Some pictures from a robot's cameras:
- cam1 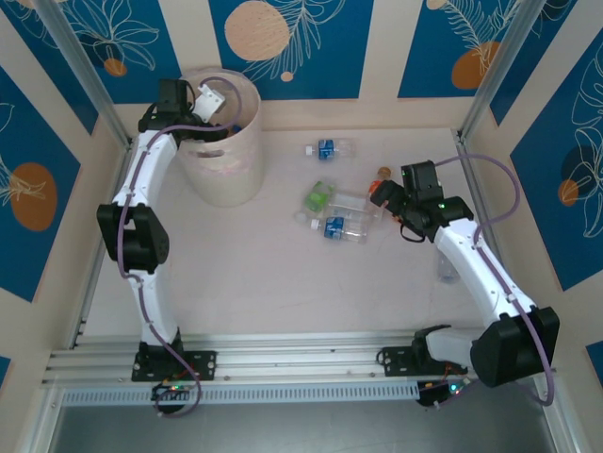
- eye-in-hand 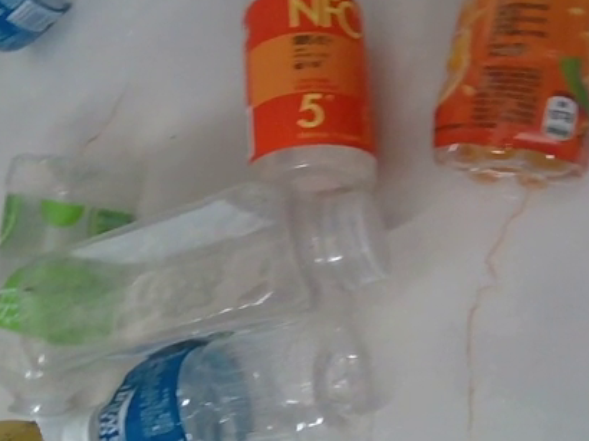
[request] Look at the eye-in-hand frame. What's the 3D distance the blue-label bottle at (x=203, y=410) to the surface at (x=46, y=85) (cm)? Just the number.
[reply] 25.8
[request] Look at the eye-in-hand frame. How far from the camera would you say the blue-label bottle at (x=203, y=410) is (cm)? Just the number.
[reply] 25.3
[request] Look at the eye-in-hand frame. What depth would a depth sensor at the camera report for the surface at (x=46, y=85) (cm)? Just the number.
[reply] 39.2
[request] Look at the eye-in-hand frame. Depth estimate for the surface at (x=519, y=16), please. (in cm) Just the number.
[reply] 20.7
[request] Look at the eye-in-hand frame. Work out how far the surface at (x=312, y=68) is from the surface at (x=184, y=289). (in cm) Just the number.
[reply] 10.7
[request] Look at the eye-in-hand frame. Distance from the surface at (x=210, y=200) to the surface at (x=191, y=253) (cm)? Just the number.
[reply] 2.4
